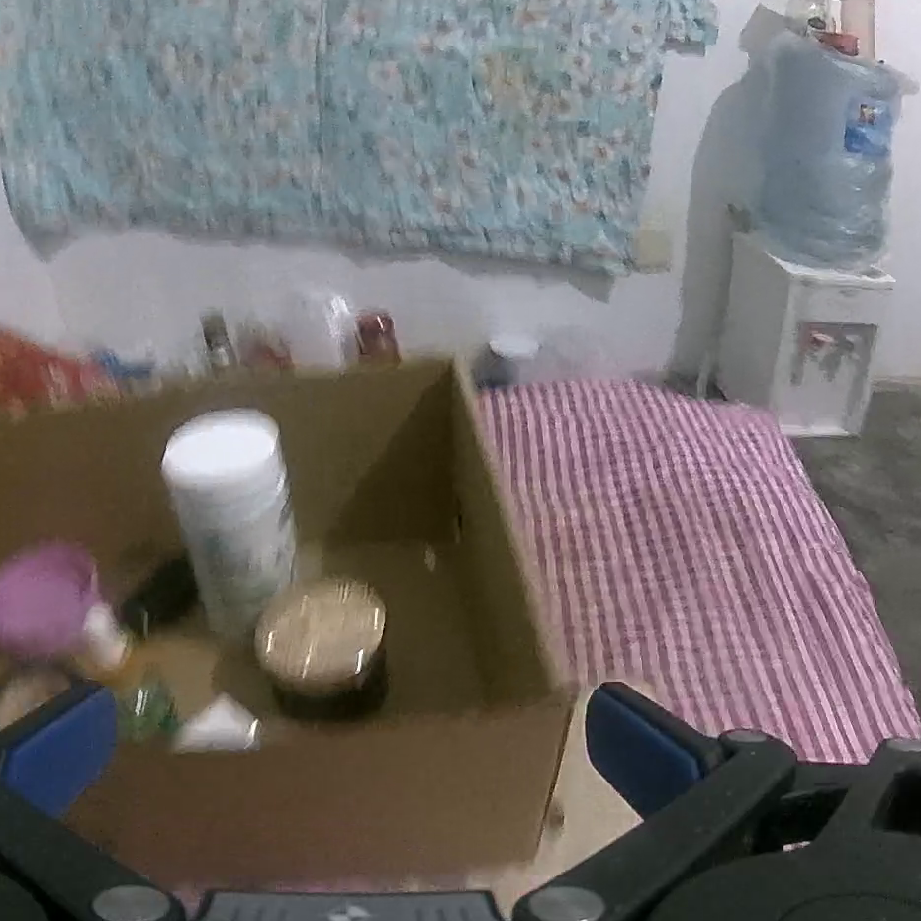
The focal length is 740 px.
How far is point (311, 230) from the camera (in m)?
1.29
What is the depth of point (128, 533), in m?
0.41
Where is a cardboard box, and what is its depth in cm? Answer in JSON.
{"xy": [429, 786], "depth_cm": 21.8}
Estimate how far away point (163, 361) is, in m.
1.39
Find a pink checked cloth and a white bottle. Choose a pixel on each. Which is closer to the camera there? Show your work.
Pink checked cloth: pixel (693, 564), depth ~ 36.7 cm
White bottle: pixel (227, 479), depth ~ 30.0 cm
Compare the depths: 30.0 < 36.7
Closer to the camera: white bottle
